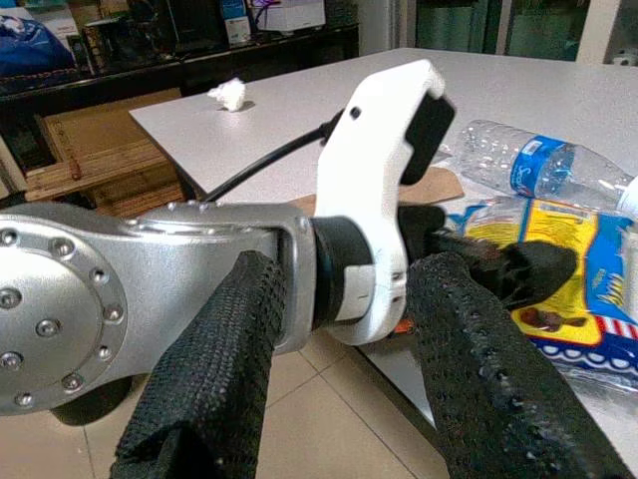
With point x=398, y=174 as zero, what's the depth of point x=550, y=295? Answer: Approximately 40 mm.
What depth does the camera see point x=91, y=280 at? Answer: Roughly 115 mm.
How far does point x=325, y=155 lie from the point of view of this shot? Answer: Roughly 178 mm.
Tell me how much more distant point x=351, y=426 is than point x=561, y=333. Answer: It's 719 mm deeper.
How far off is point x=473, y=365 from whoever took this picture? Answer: Roughly 67 mm.
